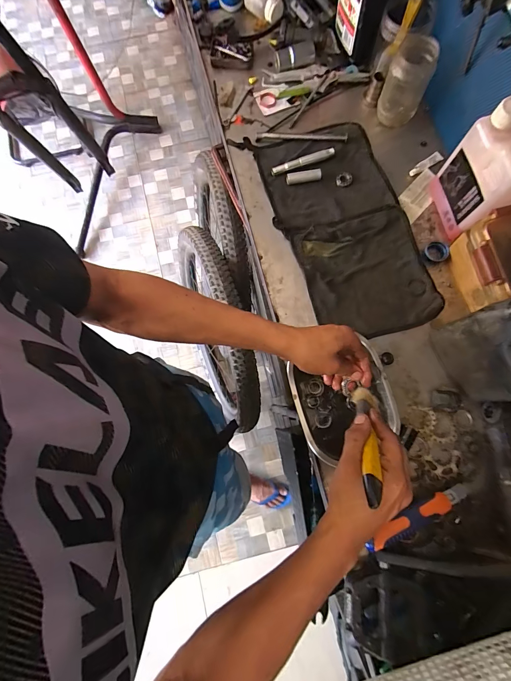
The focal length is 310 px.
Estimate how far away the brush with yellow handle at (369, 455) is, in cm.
36.9
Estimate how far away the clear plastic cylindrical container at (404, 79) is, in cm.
57.4
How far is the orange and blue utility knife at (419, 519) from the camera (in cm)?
46.8
